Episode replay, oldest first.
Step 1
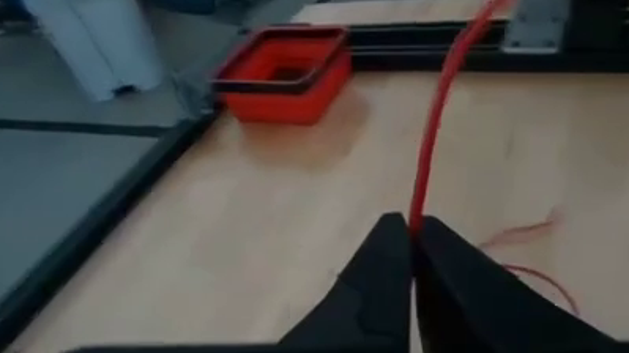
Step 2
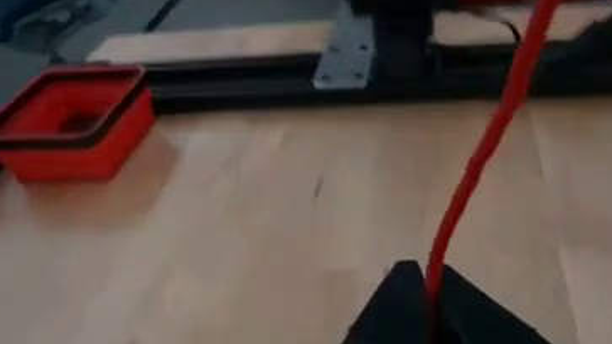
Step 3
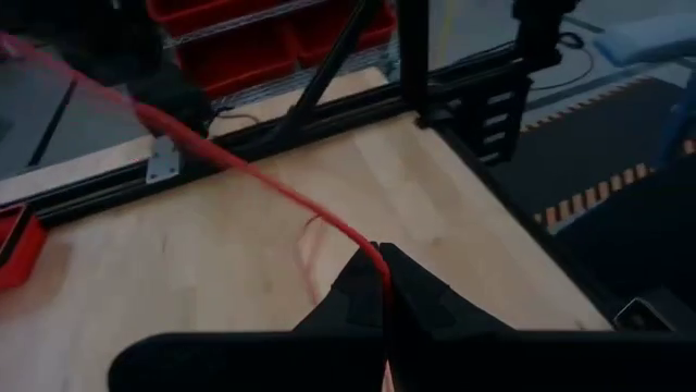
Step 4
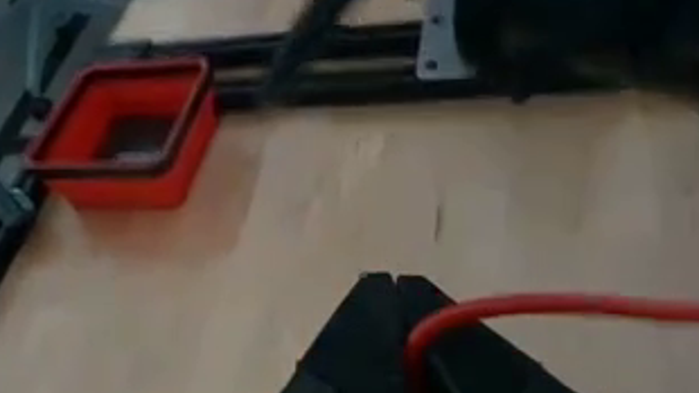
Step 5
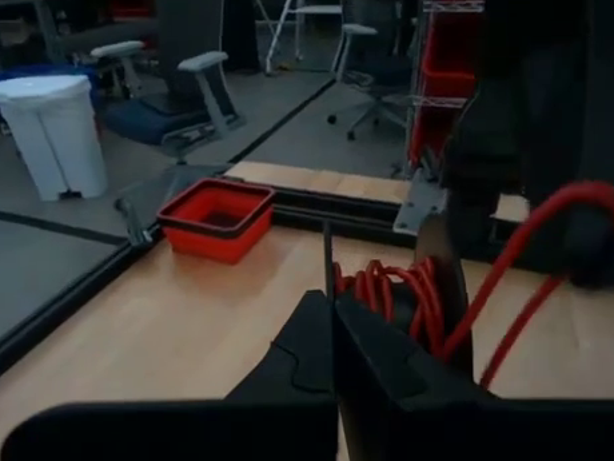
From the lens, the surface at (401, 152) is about 273.9 centimeters away.
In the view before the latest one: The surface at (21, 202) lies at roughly 51.5 centimeters from the camera.
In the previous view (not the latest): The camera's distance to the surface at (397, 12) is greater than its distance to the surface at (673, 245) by 18.8 centimeters.
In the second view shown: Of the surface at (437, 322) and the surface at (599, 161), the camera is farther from the surface at (599, 161).
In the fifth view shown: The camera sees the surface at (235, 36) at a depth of 424.2 centimeters.
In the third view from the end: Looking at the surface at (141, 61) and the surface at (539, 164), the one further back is the surface at (539, 164).
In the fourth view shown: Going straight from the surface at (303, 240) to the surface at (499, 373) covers 39.7 centimeters.
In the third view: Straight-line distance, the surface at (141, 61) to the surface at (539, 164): 147.4 centimeters.
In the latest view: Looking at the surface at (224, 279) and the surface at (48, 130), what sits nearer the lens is the surface at (224, 279).
